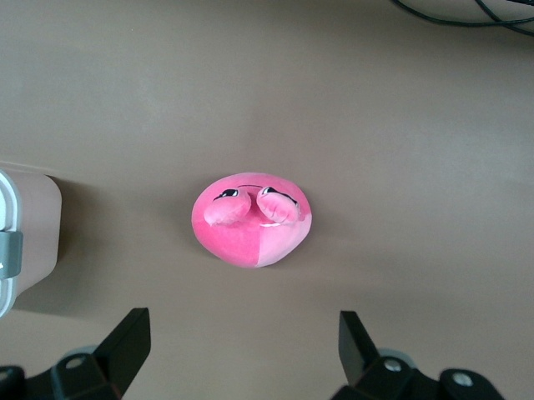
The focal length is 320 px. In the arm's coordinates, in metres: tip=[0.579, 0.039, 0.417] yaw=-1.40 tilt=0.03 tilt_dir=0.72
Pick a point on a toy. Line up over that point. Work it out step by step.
Toy: at (251, 217)
Spot straight below the gripper: (262, 229)
Error right in the picture ≈ -0.013 m
Error up in the picture ≈ 0.018 m
Picture right, in the arm's axes = (cos(yaw), sin(yaw)) = (cos(-1.40), sin(-1.40)) = (0.170, -0.985)
Picture up, in the arm's axes = (-sin(yaw), cos(yaw)) = (0.985, 0.170)
Move = error right · picture right + error up · picture up = -0.013 · (0.170, -0.985) + 0.018 · (0.985, 0.170) = (0.016, 0.016) m
New position = tip + move = (0.579, 0.039) + (0.016, 0.016) = (0.595, 0.055) m
Length of the move = √(0.016² + 0.016²) = 0.023 m
Lined up to begin with (within 0.02 m)? 0.023 ≥ 0.02, so no
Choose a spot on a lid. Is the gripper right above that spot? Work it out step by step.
Lid: at (10, 199)
Spot straight below the gripper: (262, 229)
Error right in the picture ≈ -0.342 m
Error up in the picture ≈ 0.041 m
Picture right, in the arm's axes = (cos(yaw), sin(yaw)) = (cos(-1.40), sin(-1.40)) = (0.170, -0.985)
Picture up, in the arm's axes = (-sin(yaw), cos(yaw)) = (0.985, 0.170)
Move = error right · picture right + error up · picture up = -0.342 · (0.170, -0.985) + 0.041 · (0.985, 0.170) = (-0.018, 0.344) m
New position = tip + move = (0.579, 0.039) + (-0.018, 0.344) = (0.561, 0.383) m
Length of the move = √((-0.018)² + 0.344²) = 0.344 m
Lined up (within 0.02 m)? 0.344 ≥ 0.02, so no
